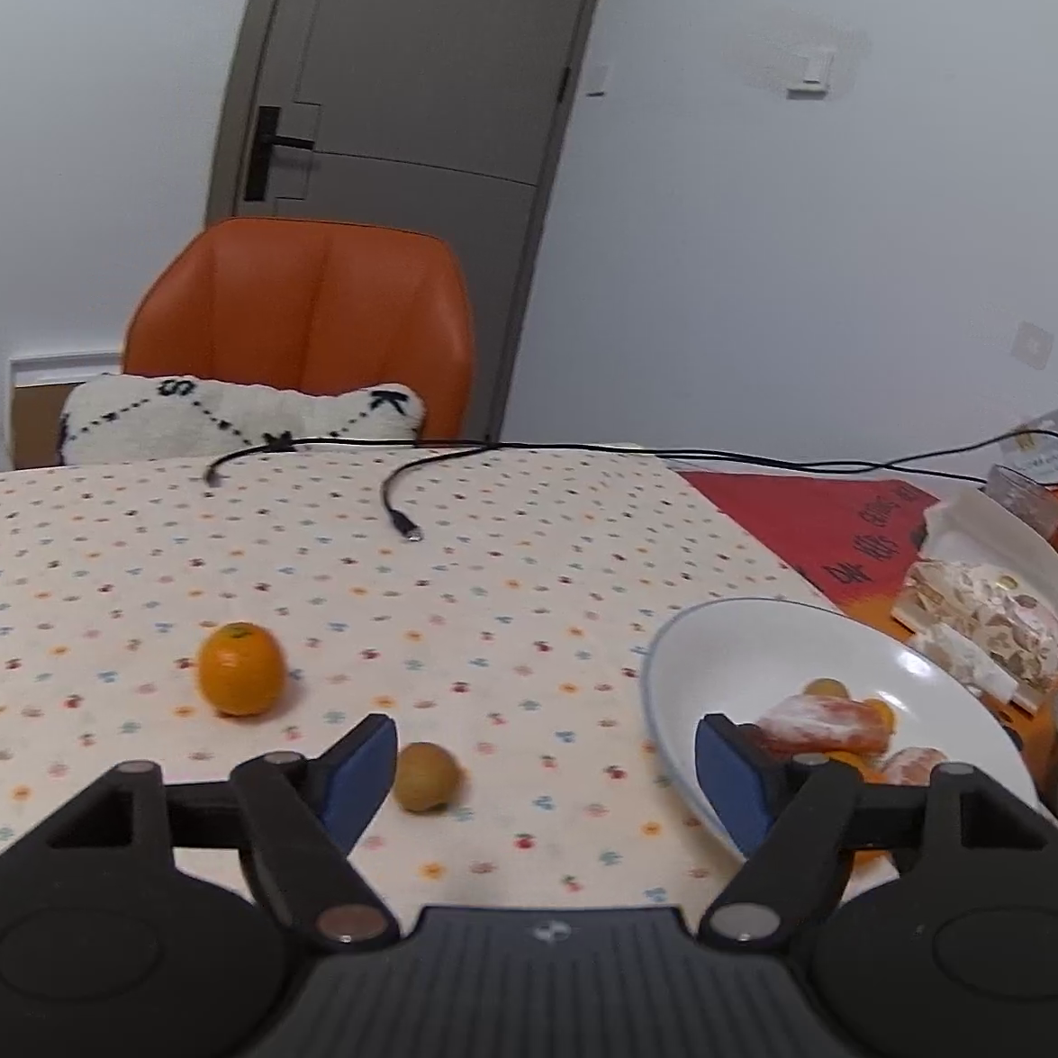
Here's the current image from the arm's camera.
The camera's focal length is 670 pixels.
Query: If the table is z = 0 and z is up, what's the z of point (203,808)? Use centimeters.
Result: About 11.9 centimetres
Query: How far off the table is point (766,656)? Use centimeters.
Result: About 2.1 centimetres
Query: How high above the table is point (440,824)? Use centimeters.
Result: About 0.0 centimetres
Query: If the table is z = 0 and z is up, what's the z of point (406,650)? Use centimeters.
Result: About 0.0 centimetres
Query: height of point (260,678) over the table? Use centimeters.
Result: About 2.2 centimetres
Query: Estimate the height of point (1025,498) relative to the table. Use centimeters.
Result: About 11.7 centimetres
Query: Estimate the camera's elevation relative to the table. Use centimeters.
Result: About 20.3 centimetres
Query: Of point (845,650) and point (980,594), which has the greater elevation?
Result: Point (980,594)
